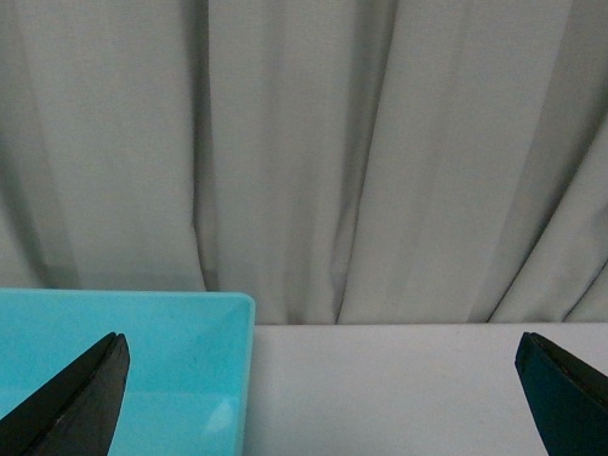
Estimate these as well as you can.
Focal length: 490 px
### Q: distance between the surface at <341, 284> and the surface at <601, 398>? Round it. Write numbers in words.
Thirty-eight centimetres

### Less than 30 centimetres between the lens and the surface at <341, 284>?
No

### Is the distance from the camera to the surface at <601, 398> smaller than the distance from the camera to the surface at <240, 98>?
Yes

### Need depth of the surface at <350, 26> from the camera. Round it. Write numbers in words.
Thirty-three centimetres

### How far back from the lens is the surface at <135, 192>? Round it. Write numbers in words.
Thirty-seven centimetres

